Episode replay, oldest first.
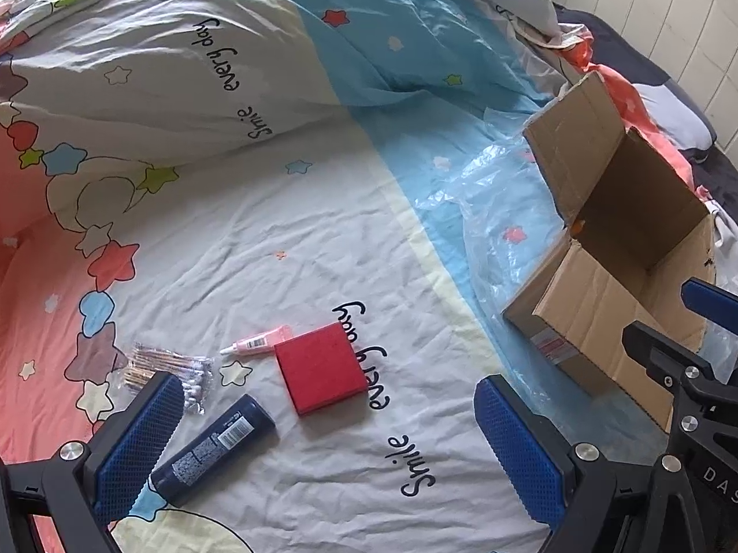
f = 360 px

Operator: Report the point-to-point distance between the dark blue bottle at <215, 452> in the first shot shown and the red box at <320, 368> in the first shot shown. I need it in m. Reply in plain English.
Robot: Looks like 0.125 meters.
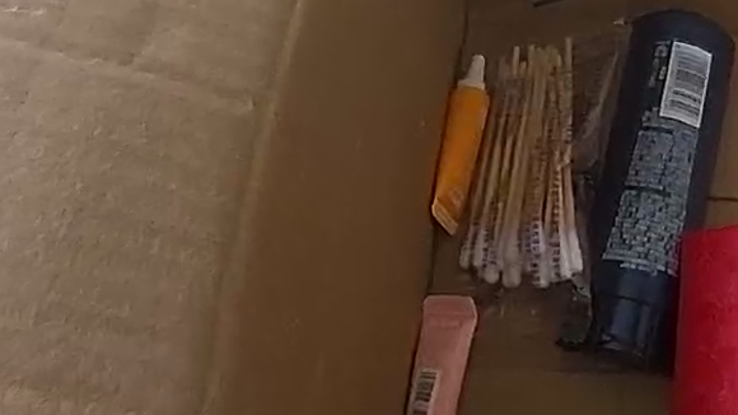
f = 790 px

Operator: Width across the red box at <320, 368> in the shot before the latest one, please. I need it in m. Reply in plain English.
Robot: Something like 0.068 meters.
